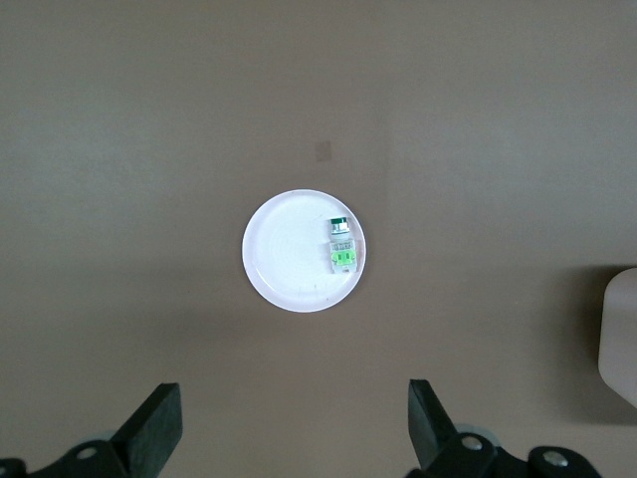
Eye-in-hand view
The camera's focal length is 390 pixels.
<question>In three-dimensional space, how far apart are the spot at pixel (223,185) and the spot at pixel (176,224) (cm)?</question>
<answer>about 9.4 centimetres</answer>
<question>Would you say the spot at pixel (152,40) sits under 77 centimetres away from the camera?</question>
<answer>yes</answer>
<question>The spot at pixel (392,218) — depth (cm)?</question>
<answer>about 58.5 centimetres</answer>
